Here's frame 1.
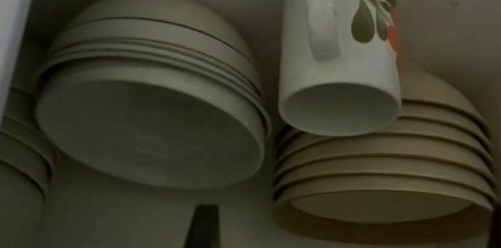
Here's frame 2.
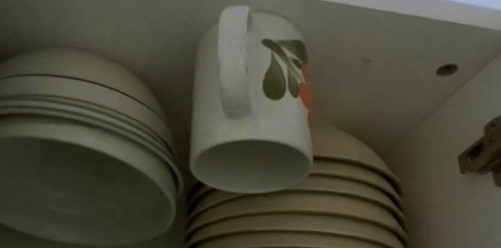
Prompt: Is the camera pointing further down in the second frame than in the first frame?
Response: no

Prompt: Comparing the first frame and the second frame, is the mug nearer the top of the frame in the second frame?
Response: no

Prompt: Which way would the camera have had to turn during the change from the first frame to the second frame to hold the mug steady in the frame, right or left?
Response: left

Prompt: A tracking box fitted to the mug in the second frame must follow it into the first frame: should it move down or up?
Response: up

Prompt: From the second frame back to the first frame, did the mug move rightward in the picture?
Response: yes

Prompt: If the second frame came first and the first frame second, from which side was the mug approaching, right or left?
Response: left

